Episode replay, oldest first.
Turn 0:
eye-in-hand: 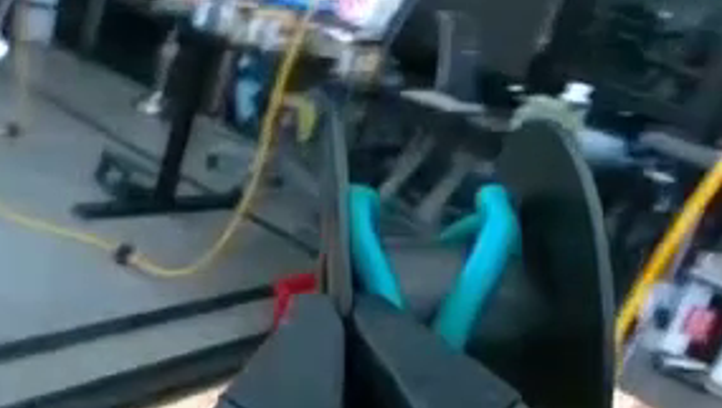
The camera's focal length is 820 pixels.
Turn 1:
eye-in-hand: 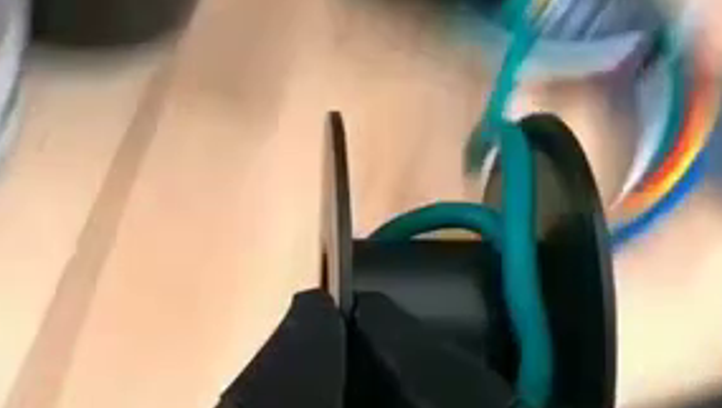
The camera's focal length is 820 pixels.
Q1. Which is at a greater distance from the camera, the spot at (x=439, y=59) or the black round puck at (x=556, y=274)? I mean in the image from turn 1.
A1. the spot at (x=439, y=59)

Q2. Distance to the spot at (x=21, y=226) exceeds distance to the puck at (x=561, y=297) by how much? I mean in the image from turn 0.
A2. approximately 2.42 m

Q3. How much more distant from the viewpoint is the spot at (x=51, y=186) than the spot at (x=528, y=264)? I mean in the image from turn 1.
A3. approximately 0.13 m

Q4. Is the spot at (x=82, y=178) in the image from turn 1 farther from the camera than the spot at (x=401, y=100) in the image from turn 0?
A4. no

